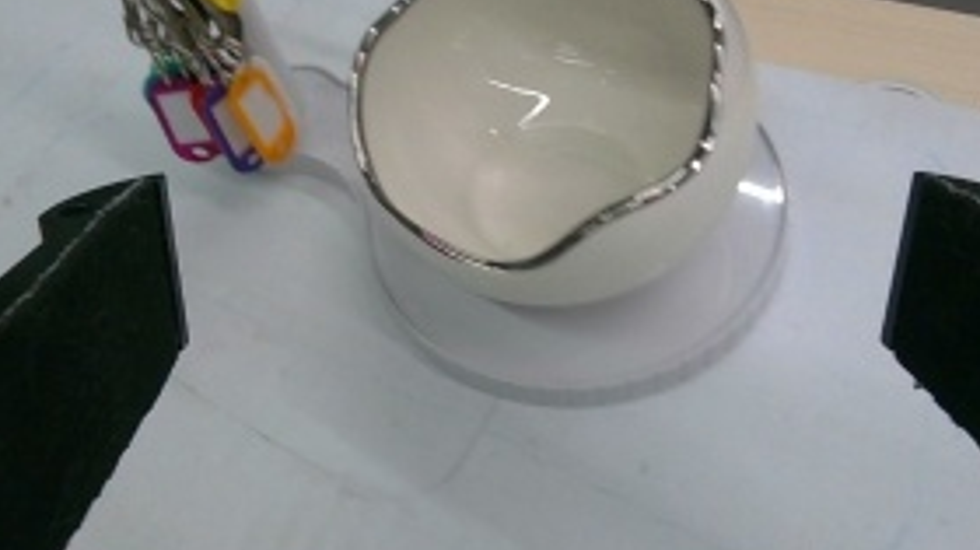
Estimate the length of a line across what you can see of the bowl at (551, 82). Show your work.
True span ≈ 13.0 cm
Edges: (351, 105), (754, 105)
Span in pixels = 754 − 351 = 403 px
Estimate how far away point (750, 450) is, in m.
0.246
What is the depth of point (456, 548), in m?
0.245
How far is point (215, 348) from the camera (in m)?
0.309
